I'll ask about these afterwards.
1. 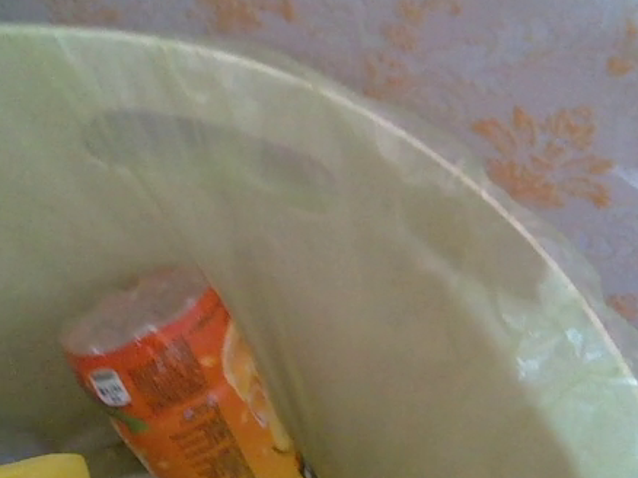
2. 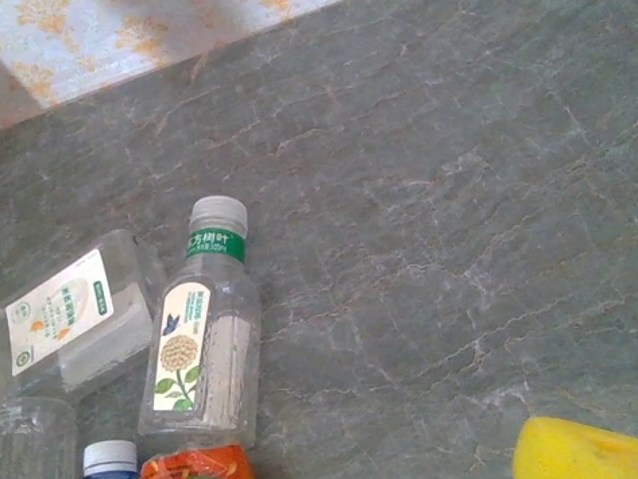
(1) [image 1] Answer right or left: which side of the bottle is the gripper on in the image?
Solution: right
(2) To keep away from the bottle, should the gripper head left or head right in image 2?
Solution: right
